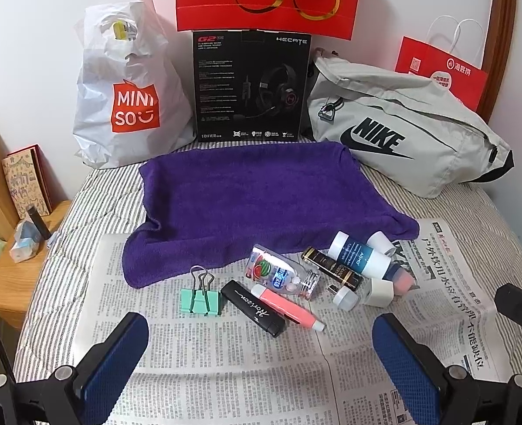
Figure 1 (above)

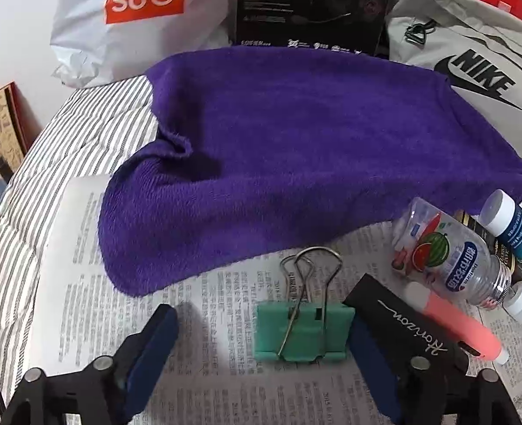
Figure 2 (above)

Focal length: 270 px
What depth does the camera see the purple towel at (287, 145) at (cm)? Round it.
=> 19 cm
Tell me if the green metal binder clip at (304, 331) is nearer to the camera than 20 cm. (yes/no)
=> yes
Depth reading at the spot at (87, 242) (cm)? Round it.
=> 13 cm
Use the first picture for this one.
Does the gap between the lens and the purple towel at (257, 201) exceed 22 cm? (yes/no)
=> yes
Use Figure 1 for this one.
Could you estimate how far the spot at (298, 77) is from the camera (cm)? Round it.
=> 46 cm
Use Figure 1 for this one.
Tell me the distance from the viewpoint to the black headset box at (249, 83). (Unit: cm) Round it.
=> 46 cm
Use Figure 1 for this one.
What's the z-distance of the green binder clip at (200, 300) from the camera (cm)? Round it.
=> 27 cm
